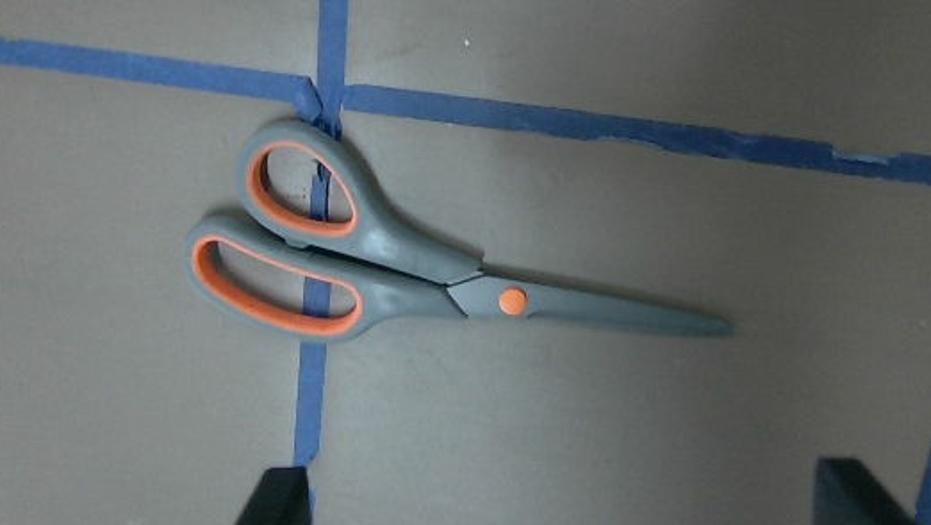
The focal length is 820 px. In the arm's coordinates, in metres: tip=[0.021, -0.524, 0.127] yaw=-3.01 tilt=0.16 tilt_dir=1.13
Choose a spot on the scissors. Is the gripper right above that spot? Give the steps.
Scissors: at (393, 270)
Where the gripper would land: (559, 266)
Offset right in the image ≈ -0.059 m
Offset up in the image ≈ -0.003 m
Image right, in the arm's axes = (cos(yaw), sin(yaw)) = (cos(-3.01), sin(-3.01)) = (-0.991, -0.131)
Image up, in the arm's axes = (-sin(yaw), cos(yaw)) = (0.131, -0.991)
Move = offset right × image right + offset up × image up = -0.059 × (-0.991, -0.131) + (-0.003) × (0.131, -0.991) = (0.058, 0.011) m
Target = tip + move = (0.021, -0.524) + (0.058, 0.011) = (0.079, -0.513) m
Length of the move = √(0.058² + 0.011²) = 0.059 m
Lined up (within 0.02 m)? 0.059 ≥ 0.02, so no
